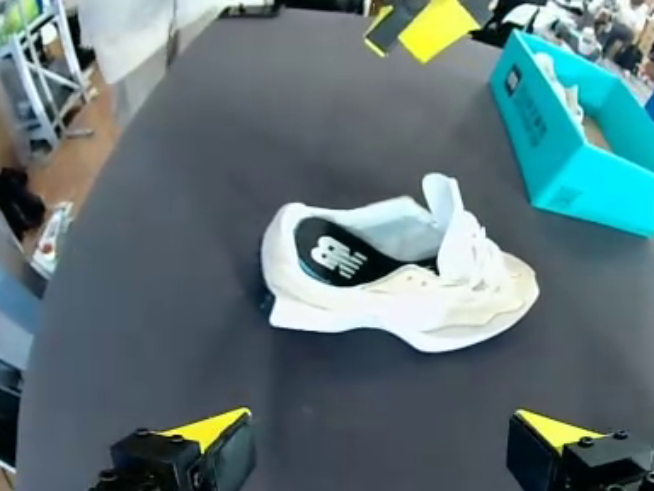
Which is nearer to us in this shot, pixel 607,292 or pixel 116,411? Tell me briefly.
Pixel 116,411 is nearer.
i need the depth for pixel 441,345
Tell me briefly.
Looks like 33.2 centimeters.
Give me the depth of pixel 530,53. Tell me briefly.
About 48.7 centimeters from the camera.
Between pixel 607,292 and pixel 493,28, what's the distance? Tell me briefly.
That's roughly 162.7 centimeters.
